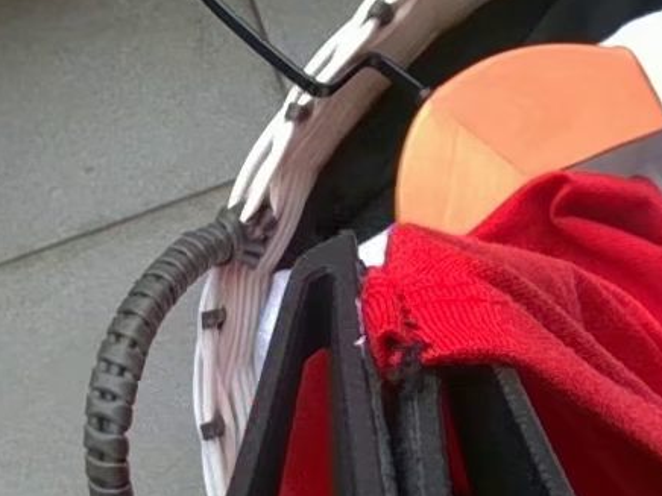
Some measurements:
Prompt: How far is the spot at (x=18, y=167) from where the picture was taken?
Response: Somewhere near 0.687 metres.

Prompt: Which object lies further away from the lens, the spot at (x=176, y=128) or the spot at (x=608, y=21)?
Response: The spot at (x=176, y=128), by depth.

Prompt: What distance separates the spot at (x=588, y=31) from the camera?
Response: Roughly 0.376 metres.

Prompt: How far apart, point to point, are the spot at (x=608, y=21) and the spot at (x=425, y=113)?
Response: Looks like 0.087 metres.

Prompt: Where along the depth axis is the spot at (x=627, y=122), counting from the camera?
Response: About 0.330 metres from the camera.

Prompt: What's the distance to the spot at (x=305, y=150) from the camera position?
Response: The spot at (x=305, y=150) sits about 0.357 metres away.

